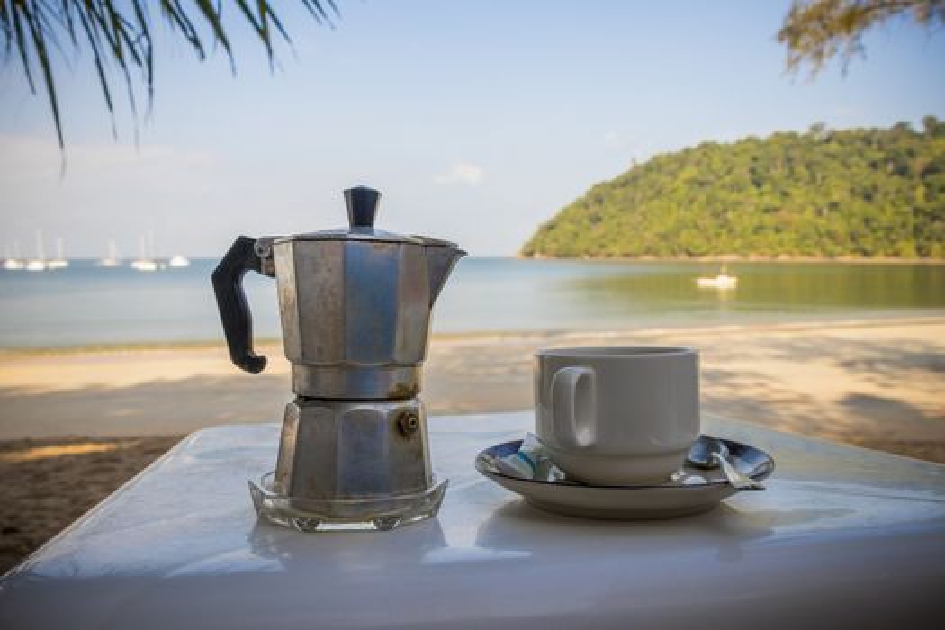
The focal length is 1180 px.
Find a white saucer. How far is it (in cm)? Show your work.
Location: (627, 497)
Opposite edges: (476, 468), (771, 472)
Apparent span = √((771 − 476)² + (472 − 468)²) = 295 px
Real span ≈ 13.6 cm
Depth = focal length × real span / apparent span = 1180 × 13.6 / 295 = 54.4 cm
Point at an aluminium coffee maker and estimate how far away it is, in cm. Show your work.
Location: (346, 368)
Opposite edges: (346, 191), (353, 526)
Apparent span = √((353 − 346)² + (526 − 191)²) = 335 px
Real span ≈ 17.0 cm
Depth = focal length × real span / apparent span = 1180 × 17.0 / 335 = 59.9 cm
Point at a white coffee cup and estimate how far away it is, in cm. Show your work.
Location: (618, 411)
Opposite edges: (535, 409), (697, 414)
Apparent span = √((697 − 535)² + (414 − 409)²) = 162 px
Real span ≈ 7.5 cm
Depth = focal length × real span / apparent span = 1180 × 7.5 / 162 = 54.6 cm
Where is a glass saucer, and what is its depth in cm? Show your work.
Location: (344, 508)
Opposite edges: (256, 508), (438, 510)
Apparent span = √((438 − 256)² + (510 − 508)²) = 182 px
Real span ≈ 8.9 cm
Depth = focal length × real span / apparent span = 1180 × 8.9 / 182 = 57.7 cm
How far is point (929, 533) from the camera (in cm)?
54.5
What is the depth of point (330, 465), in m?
0.593
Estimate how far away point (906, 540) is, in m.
0.540
